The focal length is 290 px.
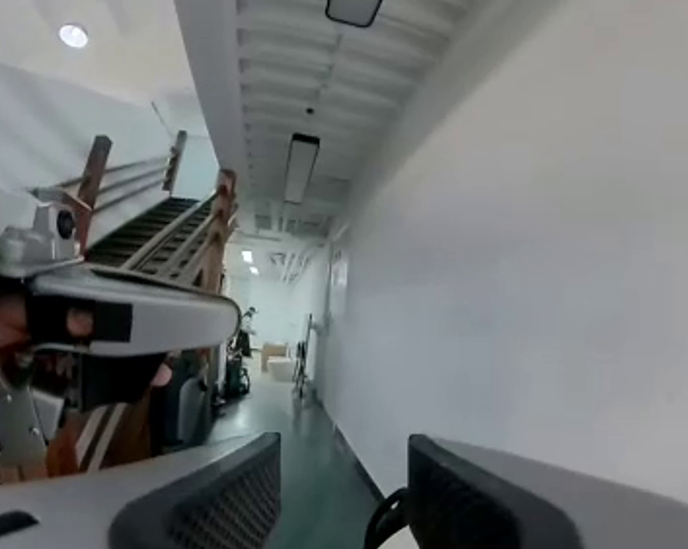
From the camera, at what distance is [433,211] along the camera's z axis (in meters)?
1.355

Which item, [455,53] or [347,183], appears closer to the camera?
[455,53]

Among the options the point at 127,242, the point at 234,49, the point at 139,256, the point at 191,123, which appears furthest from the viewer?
the point at 191,123

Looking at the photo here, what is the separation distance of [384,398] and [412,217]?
3.436ft

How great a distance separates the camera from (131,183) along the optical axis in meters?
3.193

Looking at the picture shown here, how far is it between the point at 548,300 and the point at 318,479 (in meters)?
1.850

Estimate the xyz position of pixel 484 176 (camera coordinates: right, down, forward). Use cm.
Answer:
(51.0, -36.6, 100.4)

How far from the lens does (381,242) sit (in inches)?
80.31

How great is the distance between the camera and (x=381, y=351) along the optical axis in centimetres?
178.6

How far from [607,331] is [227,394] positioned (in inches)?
141.85

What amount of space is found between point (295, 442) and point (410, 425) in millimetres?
1447

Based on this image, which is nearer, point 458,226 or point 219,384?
point 458,226

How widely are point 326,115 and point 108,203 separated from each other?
98.43 inches

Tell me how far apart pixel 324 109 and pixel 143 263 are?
1.631 metres

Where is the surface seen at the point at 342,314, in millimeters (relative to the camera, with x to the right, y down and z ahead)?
(-19, 387, 2838)

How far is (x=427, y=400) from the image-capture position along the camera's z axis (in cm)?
118.0

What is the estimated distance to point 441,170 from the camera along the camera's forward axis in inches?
51.78

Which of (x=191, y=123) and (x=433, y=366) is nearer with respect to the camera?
(x=433, y=366)

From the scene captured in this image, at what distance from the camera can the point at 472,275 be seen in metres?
1.012

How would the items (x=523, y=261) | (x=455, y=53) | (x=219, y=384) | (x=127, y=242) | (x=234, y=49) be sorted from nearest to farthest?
1. (x=523, y=261)
2. (x=455, y=53)
3. (x=234, y=49)
4. (x=127, y=242)
5. (x=219, y=384)

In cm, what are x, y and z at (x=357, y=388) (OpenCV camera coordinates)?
(10.2, 85.4, 210.8)

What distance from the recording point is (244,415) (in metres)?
2.764

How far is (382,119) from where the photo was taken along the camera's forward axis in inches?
81.66
